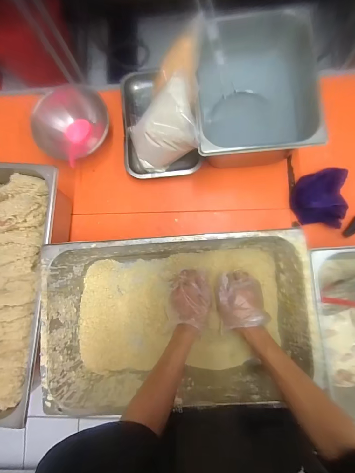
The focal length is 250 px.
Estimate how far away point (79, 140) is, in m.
0.658
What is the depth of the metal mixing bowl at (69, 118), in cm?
65.5
